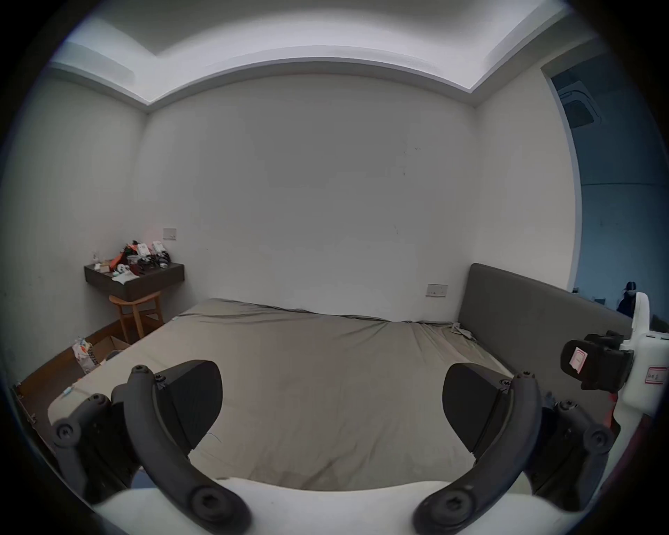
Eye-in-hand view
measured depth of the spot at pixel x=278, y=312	131.4 centimeters
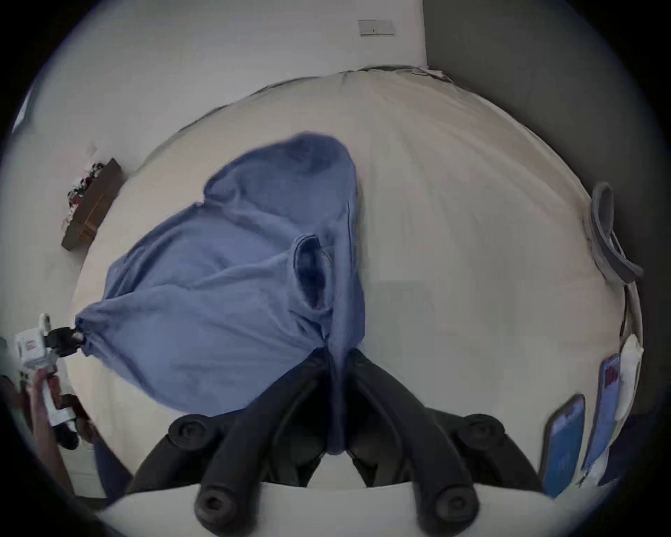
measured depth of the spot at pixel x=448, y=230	18.6 centimeters
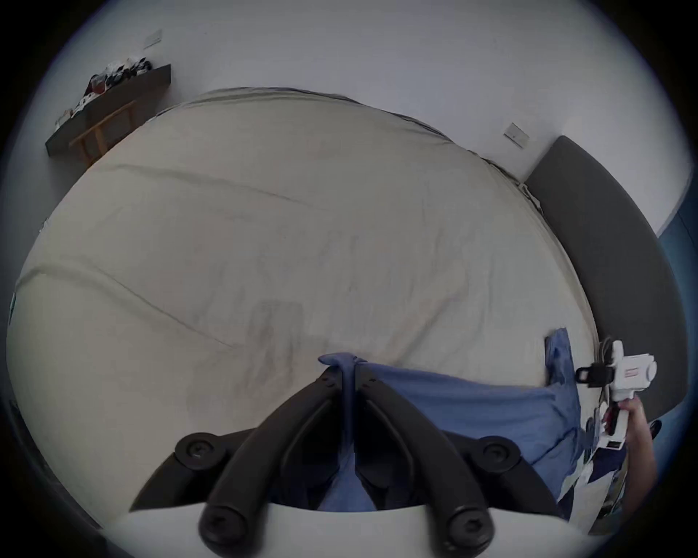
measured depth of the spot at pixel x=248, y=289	20.1 centimeters
